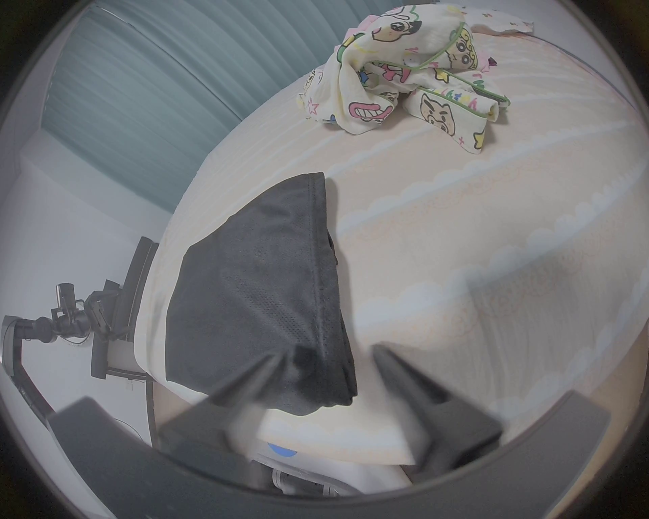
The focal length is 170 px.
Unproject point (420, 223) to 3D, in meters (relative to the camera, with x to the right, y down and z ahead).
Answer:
(0.065, -0.025, 0.108)

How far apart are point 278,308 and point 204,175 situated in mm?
872

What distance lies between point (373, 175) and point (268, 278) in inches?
5.38

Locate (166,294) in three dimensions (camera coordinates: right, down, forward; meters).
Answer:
(-0.401, 0.087, 0.347)

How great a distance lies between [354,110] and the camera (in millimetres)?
152

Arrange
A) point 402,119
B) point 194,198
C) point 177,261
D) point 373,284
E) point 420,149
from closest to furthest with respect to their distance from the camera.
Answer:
point 373,284
point 420,149
point 402,119
point 177,261
point 194,198

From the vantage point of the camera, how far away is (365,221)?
132 mm

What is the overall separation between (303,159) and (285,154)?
0.064 meters

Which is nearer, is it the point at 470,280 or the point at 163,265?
the point at 470,280

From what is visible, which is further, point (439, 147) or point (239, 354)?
point (239, 354)

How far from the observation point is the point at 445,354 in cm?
7.3

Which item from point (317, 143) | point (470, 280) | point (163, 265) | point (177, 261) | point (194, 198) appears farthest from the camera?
point (194, 198)

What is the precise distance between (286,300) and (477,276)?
0.452 ft

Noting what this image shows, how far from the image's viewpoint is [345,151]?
18.3 cm

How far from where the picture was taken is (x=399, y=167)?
0.136 metres

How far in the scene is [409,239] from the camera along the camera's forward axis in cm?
10.9

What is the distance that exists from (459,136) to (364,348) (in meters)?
0.188

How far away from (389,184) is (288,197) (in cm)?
11.1

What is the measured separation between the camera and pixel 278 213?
19.0cm

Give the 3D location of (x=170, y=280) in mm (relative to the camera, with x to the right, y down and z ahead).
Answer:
(-393, 51, 358)

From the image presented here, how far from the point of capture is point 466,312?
7.5 cm

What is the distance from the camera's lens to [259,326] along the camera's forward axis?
0.490ft

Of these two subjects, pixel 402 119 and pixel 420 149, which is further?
pixel 402 119
